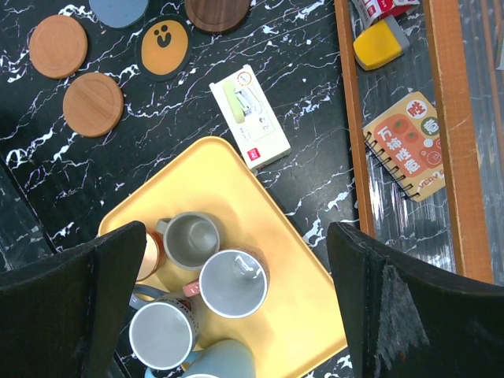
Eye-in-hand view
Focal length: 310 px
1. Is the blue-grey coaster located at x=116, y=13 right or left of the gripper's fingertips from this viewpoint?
left
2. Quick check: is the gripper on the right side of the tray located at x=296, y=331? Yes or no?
No.
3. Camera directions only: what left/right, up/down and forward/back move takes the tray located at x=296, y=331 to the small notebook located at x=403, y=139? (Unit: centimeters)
right: 11.8, up: 23.0, back: 2.8
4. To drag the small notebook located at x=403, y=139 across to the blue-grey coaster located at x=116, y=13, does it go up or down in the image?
up
